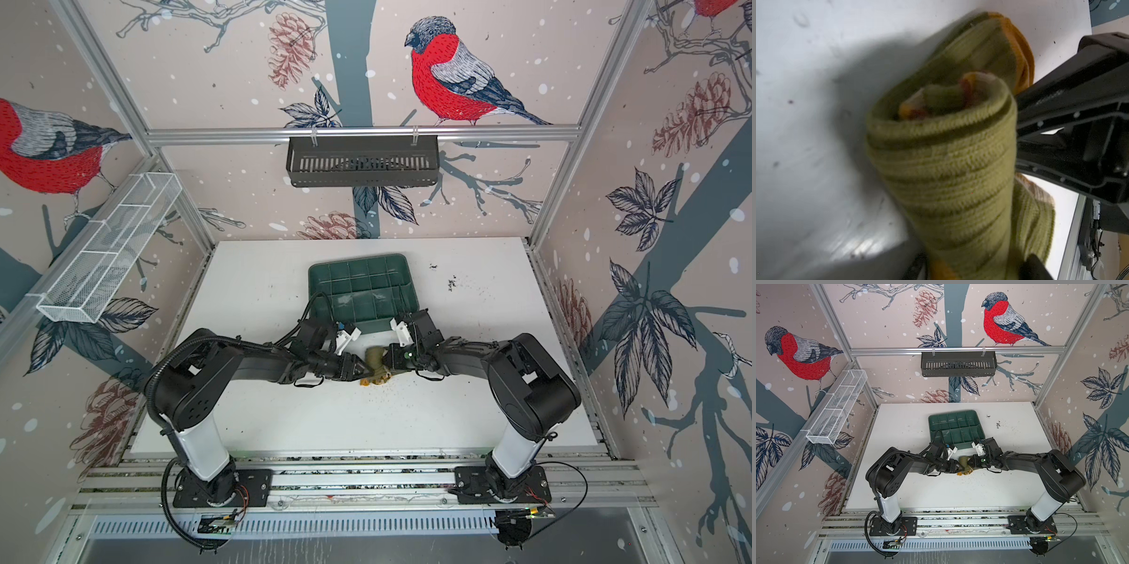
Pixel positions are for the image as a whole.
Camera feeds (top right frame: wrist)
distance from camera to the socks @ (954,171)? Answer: Around 6.3cm.
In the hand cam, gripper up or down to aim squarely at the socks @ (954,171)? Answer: Go up to aim at the socks @ (954,171).
